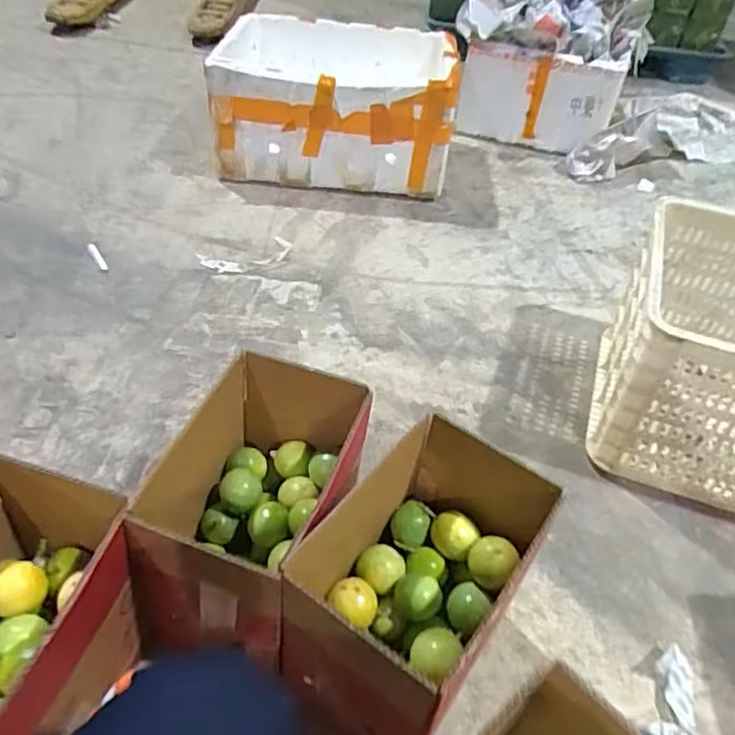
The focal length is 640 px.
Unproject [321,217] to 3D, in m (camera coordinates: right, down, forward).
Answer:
(-0.119, -0.385, 1.633)

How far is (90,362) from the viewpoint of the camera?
1.171 meters

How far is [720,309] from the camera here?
4.149 feet

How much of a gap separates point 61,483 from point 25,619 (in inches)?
5.68

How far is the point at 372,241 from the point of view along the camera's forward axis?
5.137ft

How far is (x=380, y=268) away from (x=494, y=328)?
0.302 meters

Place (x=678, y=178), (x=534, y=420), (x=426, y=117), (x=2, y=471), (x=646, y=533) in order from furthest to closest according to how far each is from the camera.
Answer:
(x=678, y=178) > (x=426, y=117) > (x=534, y=420) > (x=646, y=533) > (x=2, y=471)

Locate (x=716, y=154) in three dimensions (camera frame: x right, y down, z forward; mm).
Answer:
(1123, -685, 2052)

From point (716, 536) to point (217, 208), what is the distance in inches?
50.92

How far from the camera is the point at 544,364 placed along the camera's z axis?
4.228 feet

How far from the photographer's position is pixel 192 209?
1.594 meters

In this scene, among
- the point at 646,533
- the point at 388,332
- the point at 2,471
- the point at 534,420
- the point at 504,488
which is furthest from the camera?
the point at 388,332

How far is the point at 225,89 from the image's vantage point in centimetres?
159.3

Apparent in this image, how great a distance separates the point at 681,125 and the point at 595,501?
1604 mm

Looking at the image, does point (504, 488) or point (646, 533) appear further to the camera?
point (646, 533)

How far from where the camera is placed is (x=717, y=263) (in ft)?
3.897

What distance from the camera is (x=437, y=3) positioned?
2.556 metres

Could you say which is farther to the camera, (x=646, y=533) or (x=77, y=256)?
(x=77, y=256)

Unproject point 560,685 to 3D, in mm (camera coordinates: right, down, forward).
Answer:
(135, 223, 448)

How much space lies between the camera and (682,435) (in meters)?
0.983

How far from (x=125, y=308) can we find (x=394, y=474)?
79.0cm

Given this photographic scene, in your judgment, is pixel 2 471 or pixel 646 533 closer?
pixel 2 471

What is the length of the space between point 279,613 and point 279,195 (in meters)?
1.344
